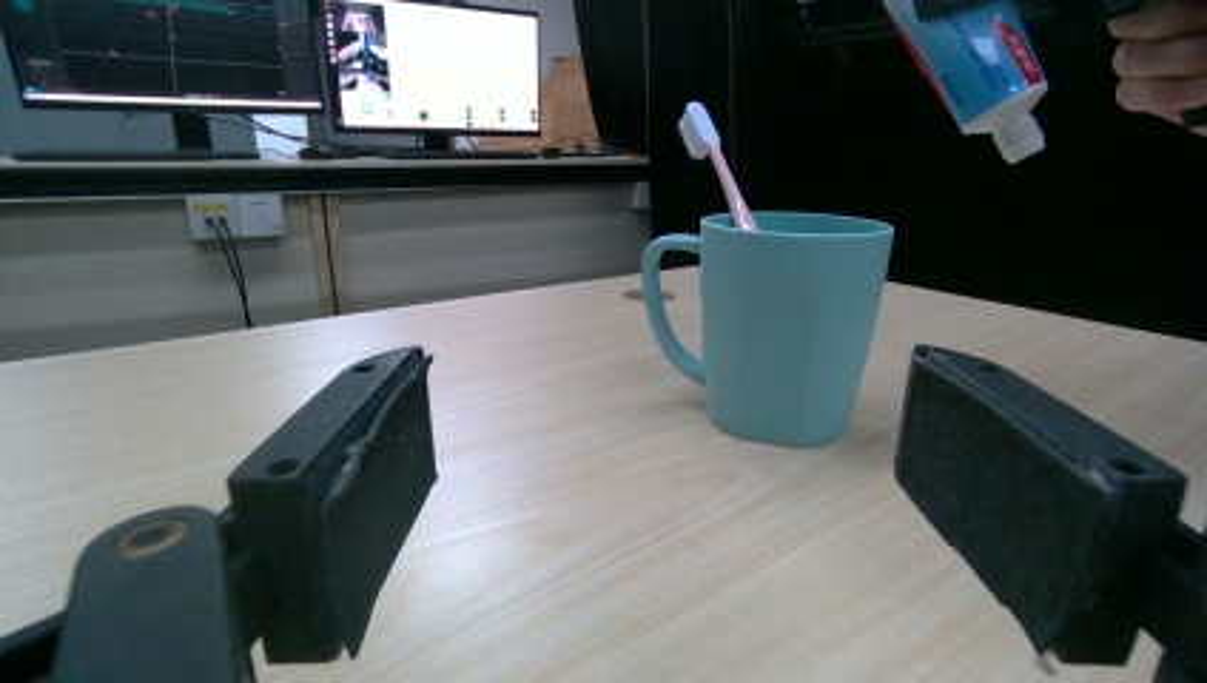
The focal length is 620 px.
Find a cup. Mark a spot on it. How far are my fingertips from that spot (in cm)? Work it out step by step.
Where the fingertips would meet: pixel (656, 383), depth ≈ 11.4 cm
Cup: pixel (789, 274), depth ≈ 25.8 cm
Forward = object depth - fingertip depth = 25.8 - 11.4 = 14.4 cm
Right of the fingertips ≈ 6.8 cm
Down from the fingertips ≈ -3.6 cm
Distance = sqrt(forward^2 + right^2 + down^2) = sqrt(14.4^2 + 6.8^2 + (-3.6)^2) = 16.3 cm
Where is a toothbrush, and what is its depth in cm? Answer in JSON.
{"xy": [698, 129], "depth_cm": 33.2}
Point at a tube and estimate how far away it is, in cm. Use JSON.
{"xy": [969, 46], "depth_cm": 28.1}
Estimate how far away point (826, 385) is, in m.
0.278
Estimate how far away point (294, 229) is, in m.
1.336
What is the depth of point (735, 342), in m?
0.283
